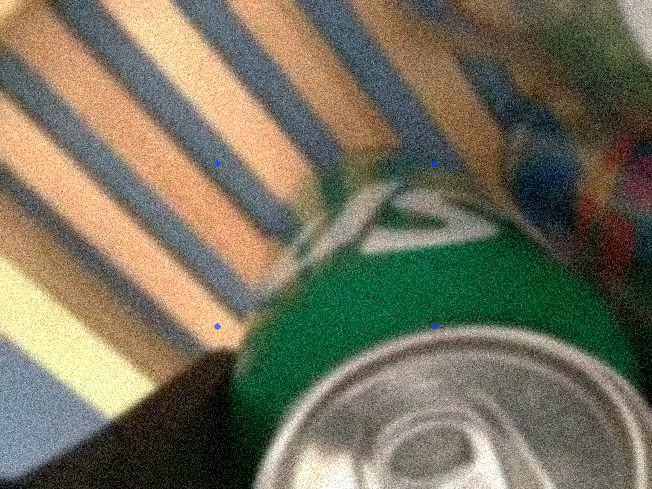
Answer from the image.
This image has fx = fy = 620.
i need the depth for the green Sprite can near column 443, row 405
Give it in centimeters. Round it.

The depth is 7 centimeters.

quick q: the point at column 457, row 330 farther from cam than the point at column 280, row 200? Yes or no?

No

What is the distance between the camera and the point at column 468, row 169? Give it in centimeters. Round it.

19 centimeters.

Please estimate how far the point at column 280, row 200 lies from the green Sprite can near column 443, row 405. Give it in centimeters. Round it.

Somewhere around 13 centimeters.

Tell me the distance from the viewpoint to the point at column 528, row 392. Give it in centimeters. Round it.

Roughly 7 centimeters.

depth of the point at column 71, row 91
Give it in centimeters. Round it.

About 17 centimeters.

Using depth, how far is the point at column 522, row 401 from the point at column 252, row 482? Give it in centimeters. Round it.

That's roughly 3 centimeters.

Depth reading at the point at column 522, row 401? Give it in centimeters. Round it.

I'd estimate 7 centimeters.

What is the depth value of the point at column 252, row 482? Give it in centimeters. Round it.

About 8 centimeters.

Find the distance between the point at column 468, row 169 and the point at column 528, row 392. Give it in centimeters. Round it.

About 13 centimeters, straight-line.

